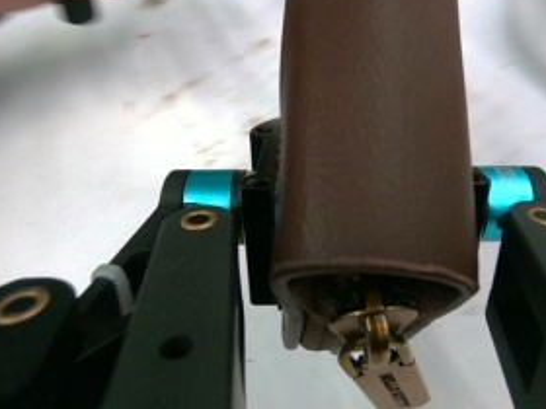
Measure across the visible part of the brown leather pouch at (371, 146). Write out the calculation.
Physical size ≈ 3.3 cm
Edge pixels: (283, 146), (467, 146)
Size in the image = 467 - 283 = 184 px
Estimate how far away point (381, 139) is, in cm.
7.1
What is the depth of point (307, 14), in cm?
8.2
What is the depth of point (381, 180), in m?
0.069
